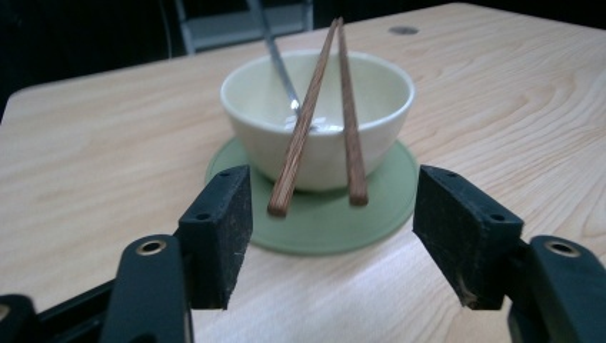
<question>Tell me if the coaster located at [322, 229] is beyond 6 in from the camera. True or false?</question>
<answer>true</answer>
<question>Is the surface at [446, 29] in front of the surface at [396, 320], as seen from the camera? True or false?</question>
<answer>false</answer>
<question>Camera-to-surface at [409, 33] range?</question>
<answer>Approximately 20.1 in.</answer>
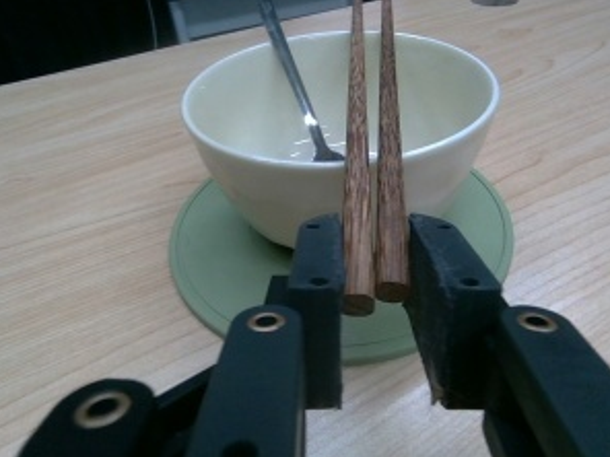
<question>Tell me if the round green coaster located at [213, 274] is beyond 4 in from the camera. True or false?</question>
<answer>true</answer>
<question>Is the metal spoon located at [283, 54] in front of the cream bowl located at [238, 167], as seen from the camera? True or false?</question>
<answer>false</answer>
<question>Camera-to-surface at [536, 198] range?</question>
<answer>Approximately 8.6 in.</answer>
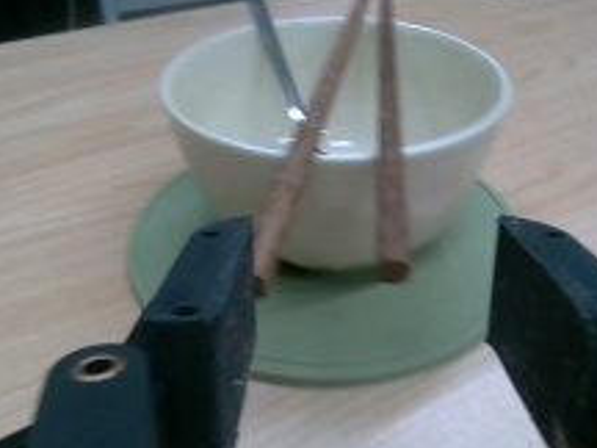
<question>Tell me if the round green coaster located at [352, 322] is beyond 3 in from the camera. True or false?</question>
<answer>true</answer>
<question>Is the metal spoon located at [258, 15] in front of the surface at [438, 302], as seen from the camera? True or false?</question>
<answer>false</answer>
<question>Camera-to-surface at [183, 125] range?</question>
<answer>Approximately 7.3 in.</answer>
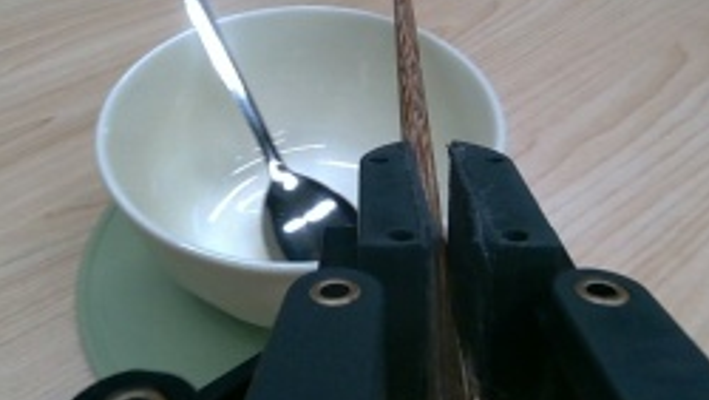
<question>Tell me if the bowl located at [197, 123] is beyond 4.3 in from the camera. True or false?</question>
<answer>true</answer>
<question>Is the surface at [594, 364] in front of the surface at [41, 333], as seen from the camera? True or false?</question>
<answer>true</answer>
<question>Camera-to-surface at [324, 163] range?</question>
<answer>Approximately 9.8 in.</answer>
